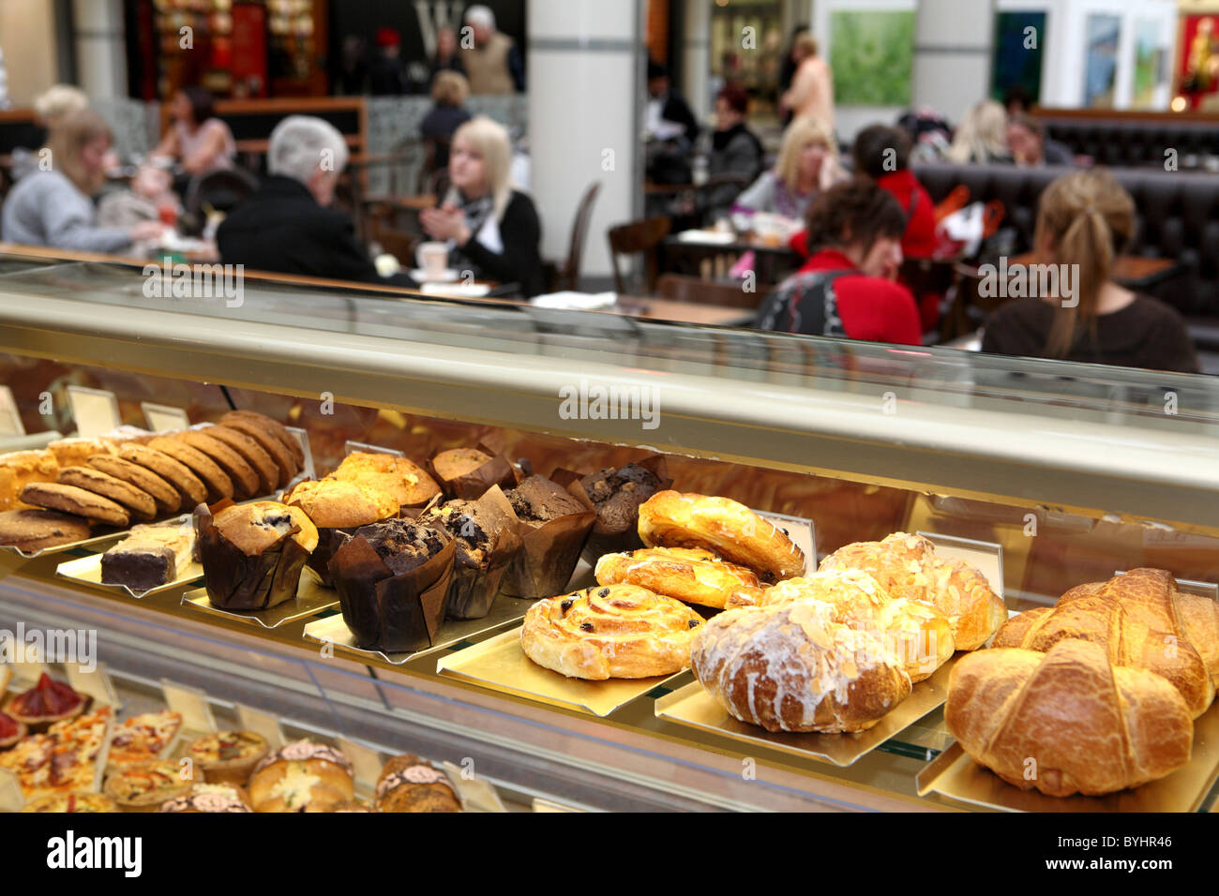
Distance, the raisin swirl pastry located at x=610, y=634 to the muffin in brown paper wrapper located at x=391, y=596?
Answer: From the raisin swirl pastry located at x=610, y=634 to the muffin in brown paper wrapper located at x=391, y=596 it is 0.15 meters.
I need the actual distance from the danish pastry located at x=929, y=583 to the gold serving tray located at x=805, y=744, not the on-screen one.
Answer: The segment joining the danish pastry located at x=929, y=583 and the gold serving tray located at x=805, y=744 has a length of 0.16 meters.
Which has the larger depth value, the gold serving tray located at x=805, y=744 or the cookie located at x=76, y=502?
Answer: Of the gold serving tray located at x=805, y=744 and the cookie located at x=76, y=502, the one sitting further away is the cookie.
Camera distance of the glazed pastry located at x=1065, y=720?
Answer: The glazed pastry located at x=1065, y=720 lies at roughly 1.08 meters from the camera.
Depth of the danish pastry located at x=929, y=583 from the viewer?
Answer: Seen from the camera, the danish pastry located at x=929, y=583 lies at a depth of 1.24 meters.
